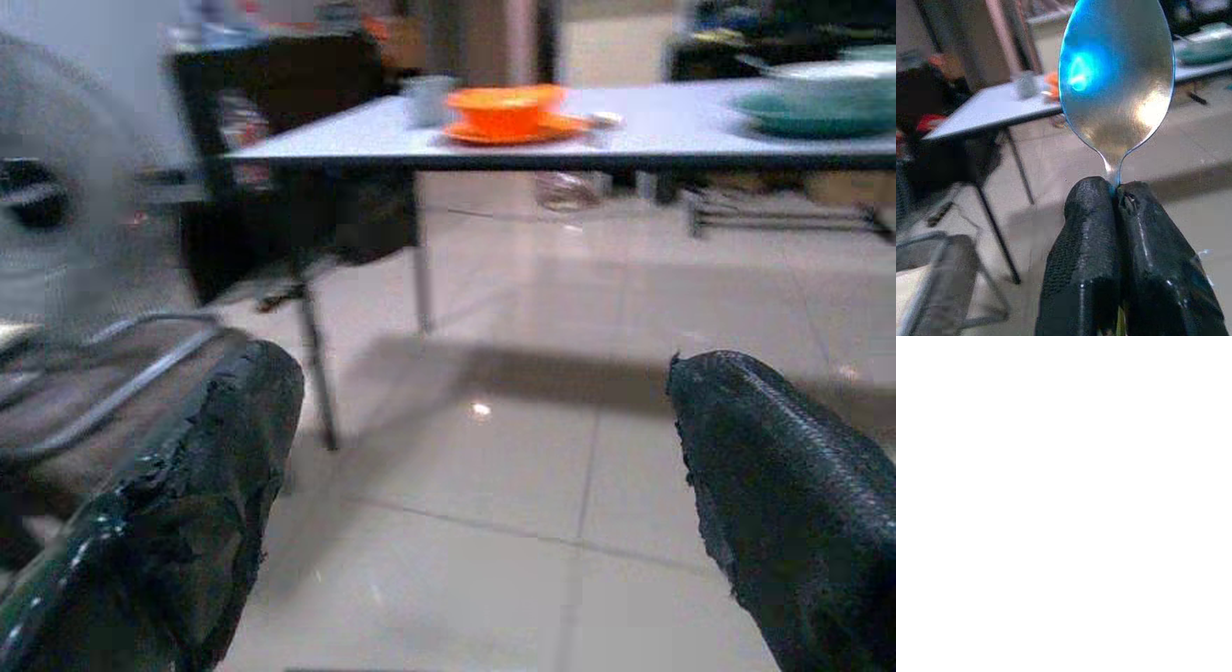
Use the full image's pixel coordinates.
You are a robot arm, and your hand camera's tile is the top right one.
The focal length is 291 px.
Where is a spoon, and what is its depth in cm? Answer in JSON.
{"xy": [1116, 74], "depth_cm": 11.1}
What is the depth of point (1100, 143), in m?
0.11
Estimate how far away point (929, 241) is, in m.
0.80
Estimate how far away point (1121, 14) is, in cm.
10.7
